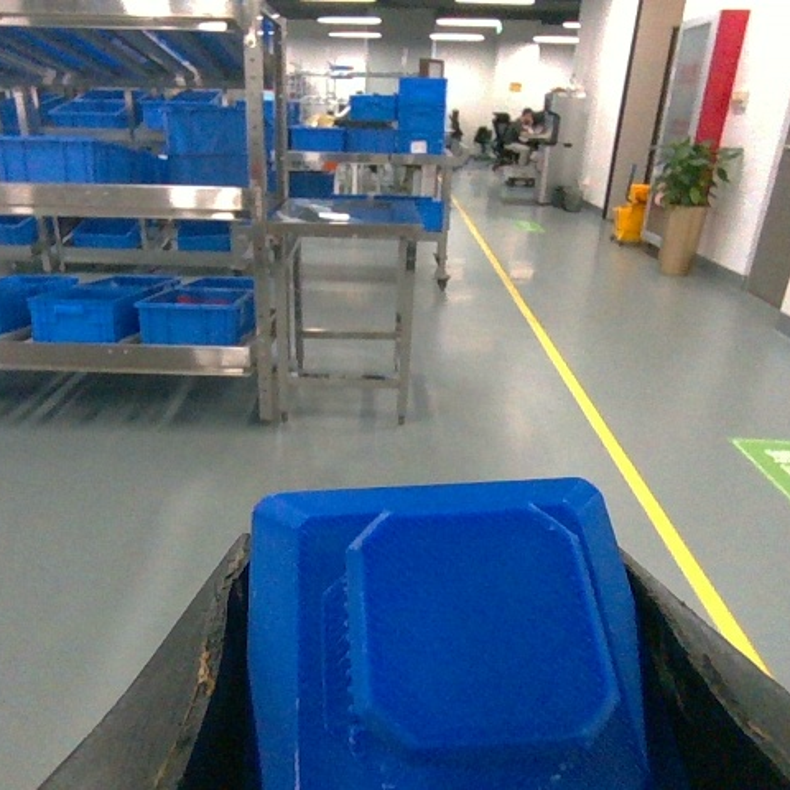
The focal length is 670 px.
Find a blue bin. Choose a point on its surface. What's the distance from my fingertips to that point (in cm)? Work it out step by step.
Where the fingertips would meet: pixel (419, 559), depth ≈ 10.0 cm
Blue bin: pixel (392, 593), depth ≈ 7.1 cm
Forward = object depth - fingertip depth = 7.1 - 10.0 = -2.9 cm
Right of the fingertips ≈ -0.5 cm
Down from the fingertips ≈ -0.3 cm
Distance = √(forward² + right² + down²) = √((-2.9)² + (-0.5)² + (-0.3)²) = 3.0 cm
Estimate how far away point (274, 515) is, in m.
0.077
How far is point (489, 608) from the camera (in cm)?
7.1
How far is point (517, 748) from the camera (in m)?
0.065
